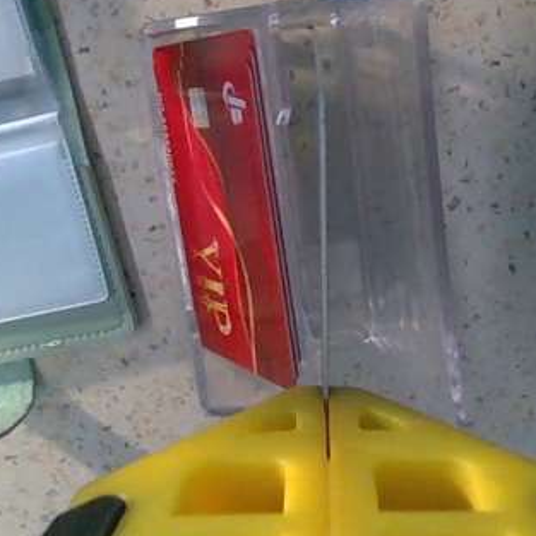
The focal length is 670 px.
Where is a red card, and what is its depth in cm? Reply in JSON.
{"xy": [208, 76], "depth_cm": 17.1}
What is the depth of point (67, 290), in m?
0.213
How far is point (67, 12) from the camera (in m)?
0.205
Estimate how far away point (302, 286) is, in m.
0.167
